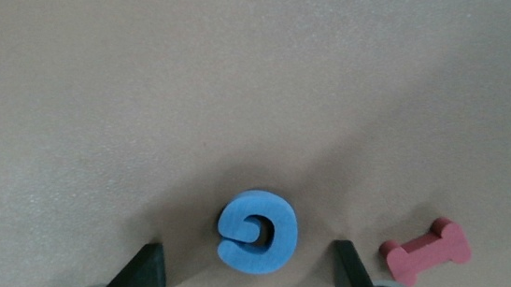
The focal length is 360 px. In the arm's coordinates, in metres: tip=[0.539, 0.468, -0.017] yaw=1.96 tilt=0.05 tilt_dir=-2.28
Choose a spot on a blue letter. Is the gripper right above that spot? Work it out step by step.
Blue letter: pixel (258, 231)
Spot straight below the gripper: (246, 252)
Error right in the image ~ 0.006 m
Error up in the image ~ 0.018 m
Image right, in the arm's axes = (cos(yaw), sin(yaw)) = (cos(1.96), sin(1.96)) = (-0.379, 0.925)
Image up, in the arm's axes = (-sin(yaw), cos(yaw)) = (-0.925, -0.379)
Move = error right * image right + error up * image up = 0.006 * (-0.379, 0.925) + 0.018 * (-0.925, -0.379) = (-0.019, -0.001) m
Target = tip + move = (0.539, 0.468) + (-0.019, -0.001) = (0.520, 0.467) m
Length of the move = sqrt((-0.019)**2 + (-0.001)**2) = 0.019 m
Lined up (within 0.02 m)? 0.019 < 0.02, so yes
